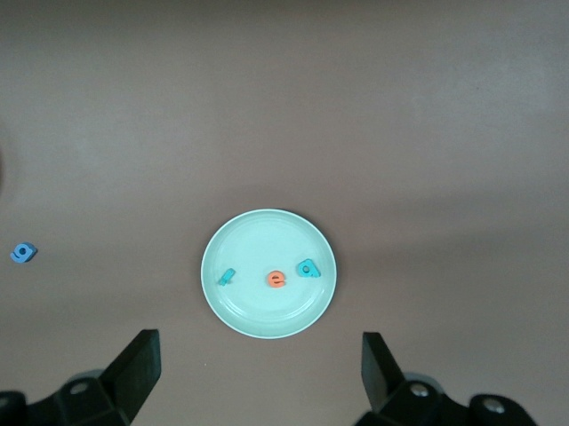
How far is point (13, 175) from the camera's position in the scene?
507 millimetres

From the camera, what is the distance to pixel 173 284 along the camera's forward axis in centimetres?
53.3

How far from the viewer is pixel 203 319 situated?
0.54 m

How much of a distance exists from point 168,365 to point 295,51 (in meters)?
0.52

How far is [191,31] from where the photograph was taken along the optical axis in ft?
1.56

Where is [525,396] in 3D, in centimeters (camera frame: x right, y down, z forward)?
(39.0, 29.7, 55.6)

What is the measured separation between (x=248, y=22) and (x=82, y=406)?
49.4 centimetres

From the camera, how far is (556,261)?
1.713 ft

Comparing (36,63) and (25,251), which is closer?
(36,63)

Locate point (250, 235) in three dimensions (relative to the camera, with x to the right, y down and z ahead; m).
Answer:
(-0.054, 0.032, 0.513)

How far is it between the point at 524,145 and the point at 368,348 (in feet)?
1.65

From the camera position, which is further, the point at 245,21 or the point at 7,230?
the point at 7,230

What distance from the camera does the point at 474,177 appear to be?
1.653 feet

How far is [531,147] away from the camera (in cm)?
49.7

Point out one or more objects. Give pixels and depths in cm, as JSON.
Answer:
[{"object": "green plate", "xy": [258, 315], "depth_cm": 53.2}]

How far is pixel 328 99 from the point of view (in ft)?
1.60

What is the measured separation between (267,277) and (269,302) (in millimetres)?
40

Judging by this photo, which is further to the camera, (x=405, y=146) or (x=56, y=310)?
(x=56, y=310)
